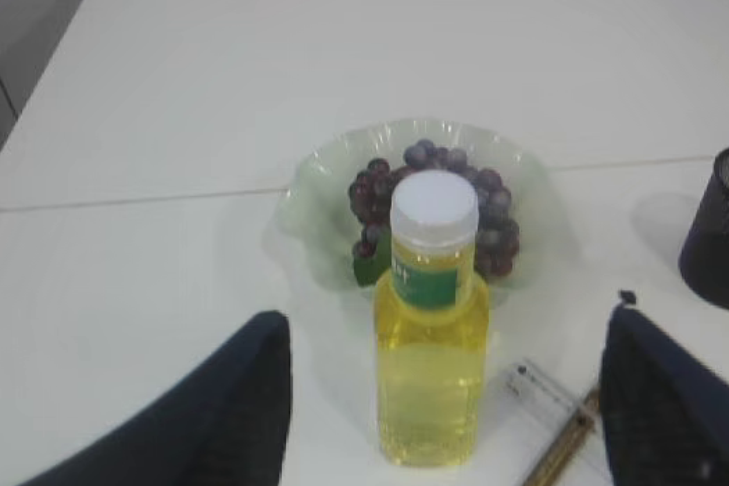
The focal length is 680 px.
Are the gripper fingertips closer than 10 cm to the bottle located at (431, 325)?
Nope.
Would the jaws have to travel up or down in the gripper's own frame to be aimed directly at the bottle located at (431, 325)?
Down.
